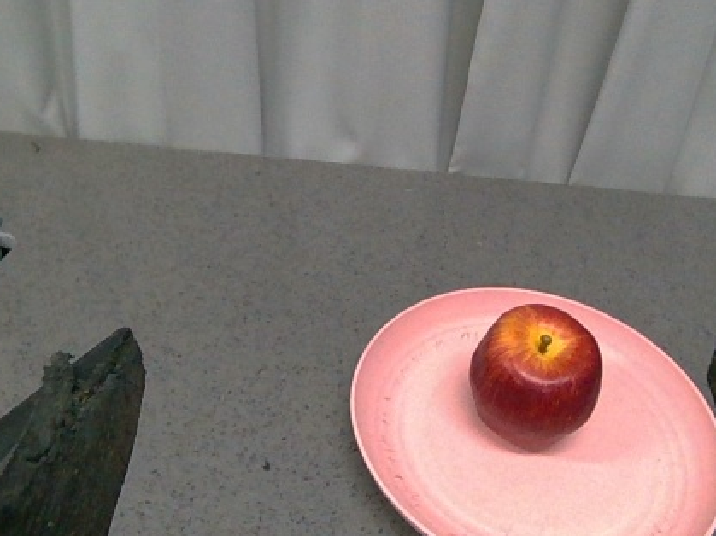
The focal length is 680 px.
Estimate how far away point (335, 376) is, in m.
0.477
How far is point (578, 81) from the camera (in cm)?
66.7
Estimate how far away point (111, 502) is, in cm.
9.0
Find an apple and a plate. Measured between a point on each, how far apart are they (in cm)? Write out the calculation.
Apple: at (537, 357), depth ≈ 39.8 cm
Plate: at (614, 507), depth ≈ 39.5 cm
Offset in the image plane ≈ 9.8 cm
Depth offset = 39.8 − 39.5 = 0.3 cm
Distance = √(offset in the image plane² + depth offset²) = √(9.8² + 0.3²) = 9.8 cm
